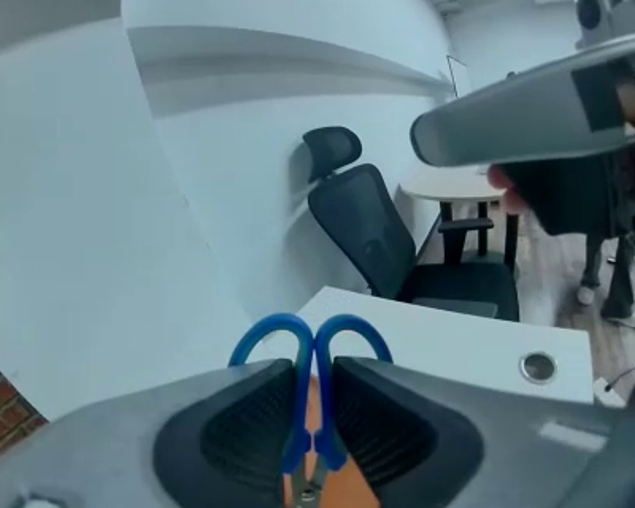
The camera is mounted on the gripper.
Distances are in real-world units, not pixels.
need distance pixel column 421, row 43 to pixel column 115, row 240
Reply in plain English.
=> My estimate is 99.9 inches.
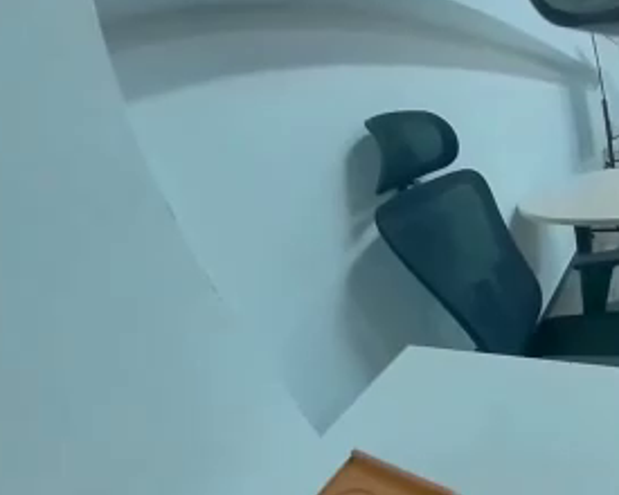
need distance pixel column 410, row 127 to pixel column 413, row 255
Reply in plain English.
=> My estimate is 13.8 inches.
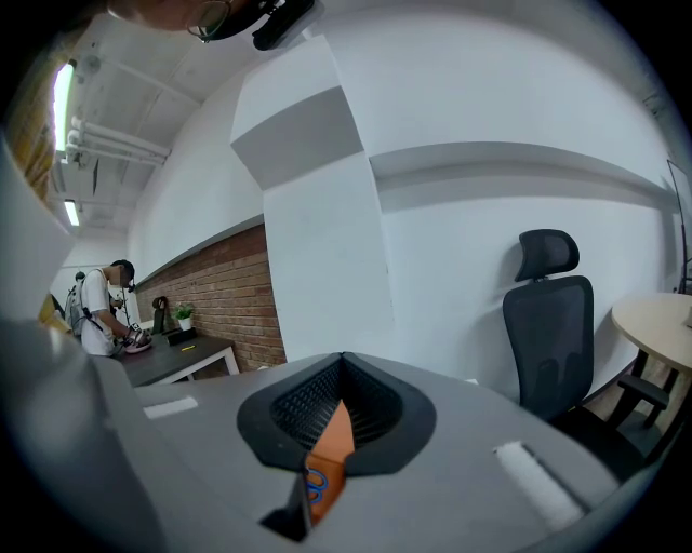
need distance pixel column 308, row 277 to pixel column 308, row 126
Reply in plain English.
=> My estimate is 18.1 inches.
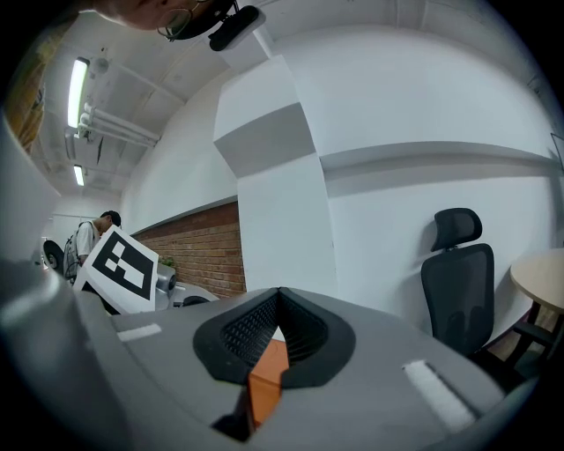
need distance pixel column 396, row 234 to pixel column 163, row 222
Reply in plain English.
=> My estimate is 74.3 inches.
